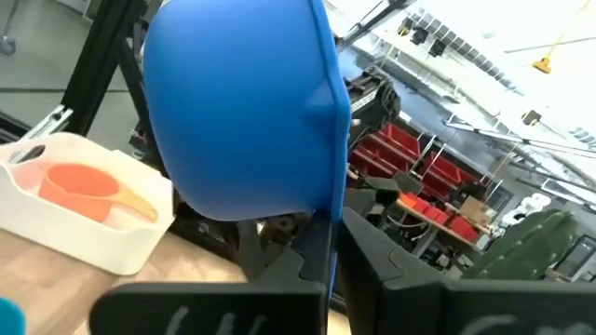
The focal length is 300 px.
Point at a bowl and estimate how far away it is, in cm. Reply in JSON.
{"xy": [247, 112], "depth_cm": 8.6}
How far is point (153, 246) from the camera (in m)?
0.358
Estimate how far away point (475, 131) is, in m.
4.293
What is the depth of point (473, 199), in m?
3.519
